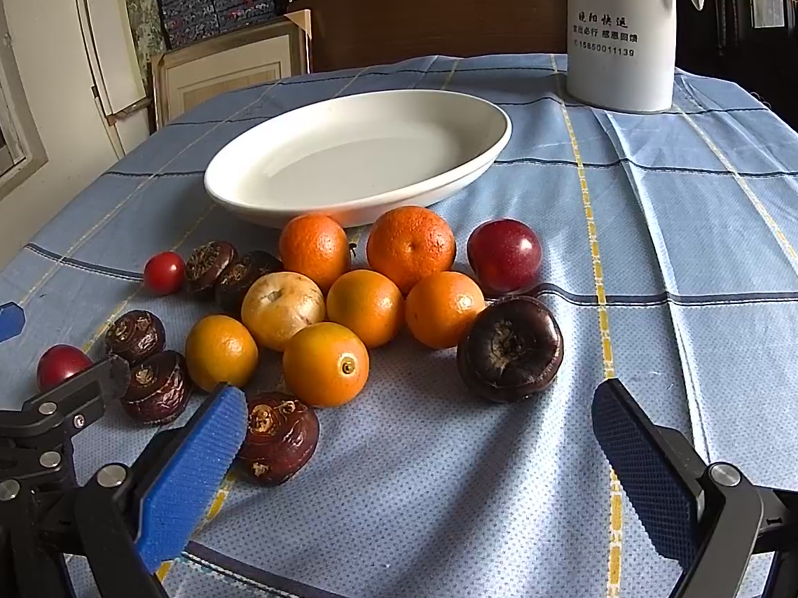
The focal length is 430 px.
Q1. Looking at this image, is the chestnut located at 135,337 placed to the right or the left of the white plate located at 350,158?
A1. left

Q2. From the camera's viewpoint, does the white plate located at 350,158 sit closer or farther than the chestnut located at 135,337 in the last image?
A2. farther

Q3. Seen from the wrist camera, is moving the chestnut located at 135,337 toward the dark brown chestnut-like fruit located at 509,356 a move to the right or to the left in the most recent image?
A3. right

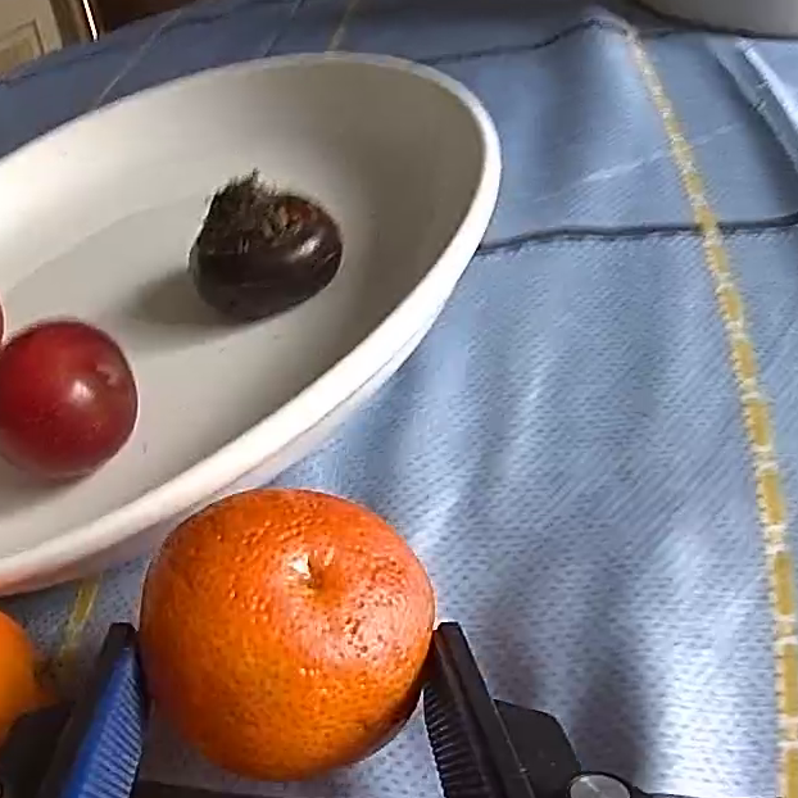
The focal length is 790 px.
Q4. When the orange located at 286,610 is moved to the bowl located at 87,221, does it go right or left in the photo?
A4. left

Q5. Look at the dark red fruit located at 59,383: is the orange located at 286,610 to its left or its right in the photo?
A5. right

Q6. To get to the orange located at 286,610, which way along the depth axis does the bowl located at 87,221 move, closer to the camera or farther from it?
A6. closer

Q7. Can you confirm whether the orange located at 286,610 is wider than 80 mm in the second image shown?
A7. no

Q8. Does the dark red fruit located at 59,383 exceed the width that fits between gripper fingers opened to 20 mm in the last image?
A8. yes

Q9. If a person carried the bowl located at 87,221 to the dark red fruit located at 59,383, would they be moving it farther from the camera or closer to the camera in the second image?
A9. closer

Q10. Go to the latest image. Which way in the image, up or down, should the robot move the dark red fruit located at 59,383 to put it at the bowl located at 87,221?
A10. up

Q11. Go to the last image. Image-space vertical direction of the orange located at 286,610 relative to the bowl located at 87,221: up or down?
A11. down

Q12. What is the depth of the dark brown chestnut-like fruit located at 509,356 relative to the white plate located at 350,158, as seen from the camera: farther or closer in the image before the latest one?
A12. closer

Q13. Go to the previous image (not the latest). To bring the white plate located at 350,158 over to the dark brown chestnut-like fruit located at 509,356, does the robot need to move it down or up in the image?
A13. down

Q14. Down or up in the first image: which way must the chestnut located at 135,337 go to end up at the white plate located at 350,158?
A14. up

